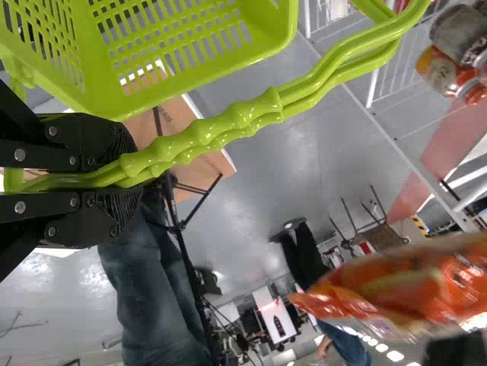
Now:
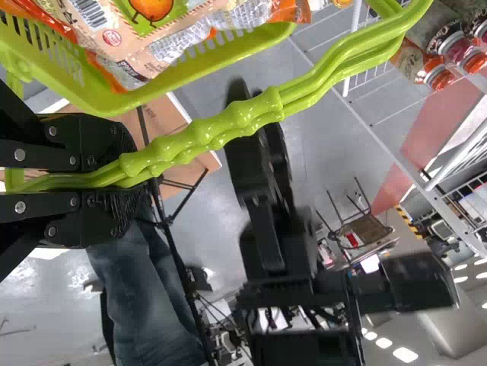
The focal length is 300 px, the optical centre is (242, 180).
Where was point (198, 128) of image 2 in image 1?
moved
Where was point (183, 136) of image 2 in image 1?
moved
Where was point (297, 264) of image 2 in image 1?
moved
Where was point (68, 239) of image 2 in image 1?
on the gripper
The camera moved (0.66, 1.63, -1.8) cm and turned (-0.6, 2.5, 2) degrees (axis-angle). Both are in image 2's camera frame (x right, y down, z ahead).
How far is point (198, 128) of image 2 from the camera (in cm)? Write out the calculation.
Match in image 1: it moved, so can't triangulate
Depth by eye ~ 14.8 cm
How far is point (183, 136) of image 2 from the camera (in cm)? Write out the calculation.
Match in image 1: it moved, so can't triangulate
Depth by eye ~ 15.0 cm
